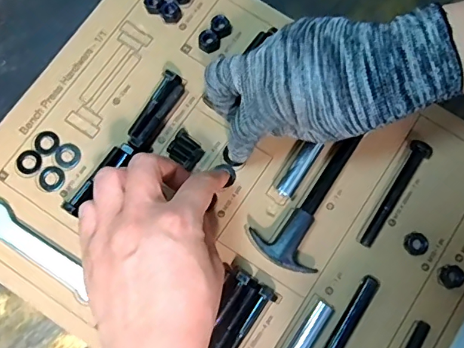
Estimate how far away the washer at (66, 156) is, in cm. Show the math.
Endpoints: (54, 156), (81, 156)
Physical size ≈ 2.1 cm
Apparent size = 81 − 54 = 27 px
Focal length ≈ 460 px
Depth = focal length × physical size / apparent size = 460 × 2.1 / 27 = 35.8 cm
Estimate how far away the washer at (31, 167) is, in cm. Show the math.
Endpoints: (15, 162), (42, 162)
Physical size ≈ 2.1 cm
Apparent size = 42 − 15 = 27 px
Depth = focal length × physical size / apparent size = 460 × 2.1 / 27 = 35.8 cm
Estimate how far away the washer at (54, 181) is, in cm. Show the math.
Endpoints: (38, 179), (65, 179)
Physical size ≈ 2.1 cm
Apparent size = 65 − 38 = 27 px
Depth = focal length × physical size / apparent size = 460 × 2.1 / 27 = 35.8 cm
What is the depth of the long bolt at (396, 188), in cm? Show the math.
Endpoints: (424, 142), (370, 246)
Physical size ≈ 9.0 cm
Apparent size = √((424 − 370)² + (246 − 142)²) = 117 px
Depth = focal length × physical size / apparent size = 460 × 9.0 / 117 = 35.4 cm
